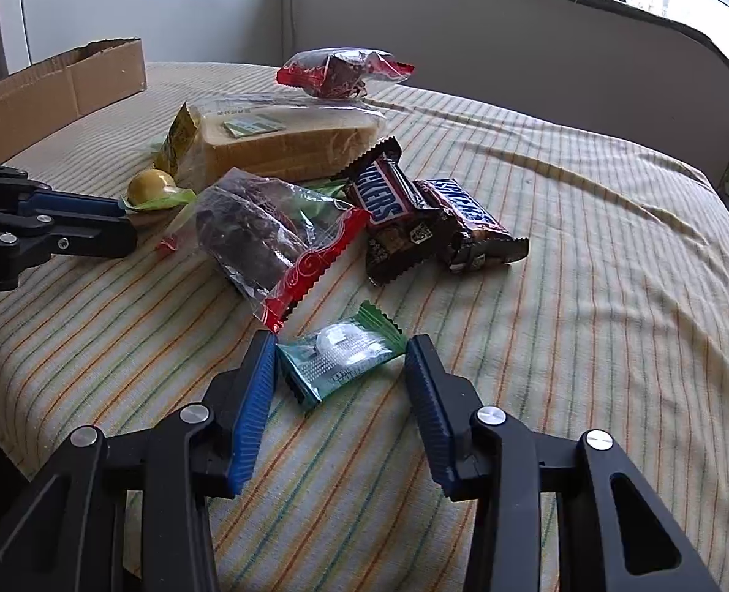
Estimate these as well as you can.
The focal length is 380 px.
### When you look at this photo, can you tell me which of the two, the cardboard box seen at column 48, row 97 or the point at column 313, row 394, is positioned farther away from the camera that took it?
The cardboard box seen at column 48, row 97.

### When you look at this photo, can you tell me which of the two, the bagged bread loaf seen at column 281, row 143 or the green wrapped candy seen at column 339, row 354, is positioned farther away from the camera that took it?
The bagged bread loaf.

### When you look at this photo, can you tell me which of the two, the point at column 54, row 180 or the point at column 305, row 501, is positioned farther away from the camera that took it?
The point at column 54, row 180.

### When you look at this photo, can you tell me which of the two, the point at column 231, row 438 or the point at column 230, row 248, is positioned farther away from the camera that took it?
The point at column 230, row 248.

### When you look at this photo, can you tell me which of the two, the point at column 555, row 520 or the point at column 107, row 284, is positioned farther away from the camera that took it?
The point at column 107, row 284.

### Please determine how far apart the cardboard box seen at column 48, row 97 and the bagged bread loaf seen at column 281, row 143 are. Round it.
28 centimetres.

